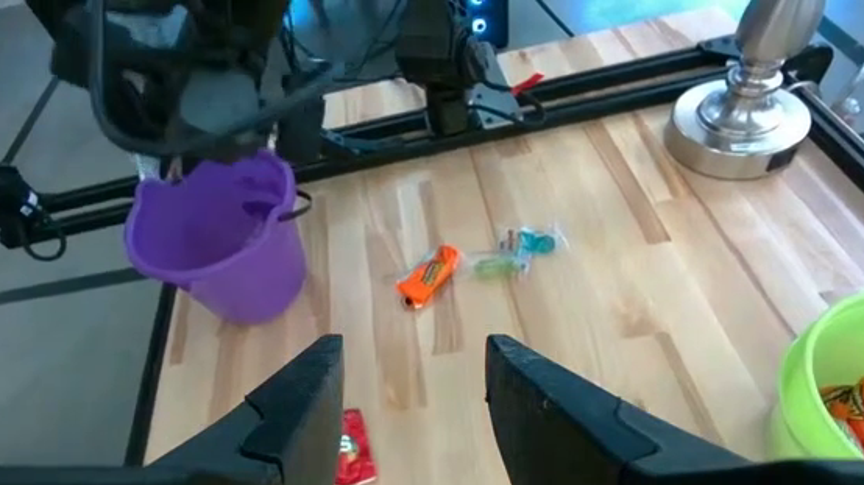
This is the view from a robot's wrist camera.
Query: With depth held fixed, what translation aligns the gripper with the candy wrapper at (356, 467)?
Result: Shift 31 mm to the left and 238 mm down.
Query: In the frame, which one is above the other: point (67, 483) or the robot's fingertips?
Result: The robot's fingertips appear above point (67, 483) in the frame.
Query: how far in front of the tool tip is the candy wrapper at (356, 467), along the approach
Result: That'd be 244 mm.
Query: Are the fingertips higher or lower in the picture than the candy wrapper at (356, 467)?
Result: The fingertips are higher in the picture.
